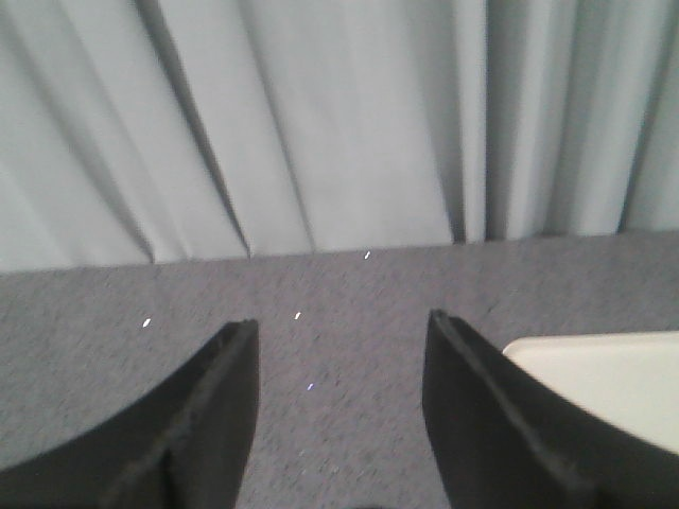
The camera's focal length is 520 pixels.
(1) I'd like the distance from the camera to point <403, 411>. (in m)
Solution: 0.509 m
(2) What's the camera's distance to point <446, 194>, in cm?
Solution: 68.1 cm
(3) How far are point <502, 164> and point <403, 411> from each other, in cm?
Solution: 33.7 cm
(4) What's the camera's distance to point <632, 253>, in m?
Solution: 0.650 m
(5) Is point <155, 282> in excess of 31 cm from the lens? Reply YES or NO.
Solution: YES
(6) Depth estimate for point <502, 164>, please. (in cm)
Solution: 66.5 cm
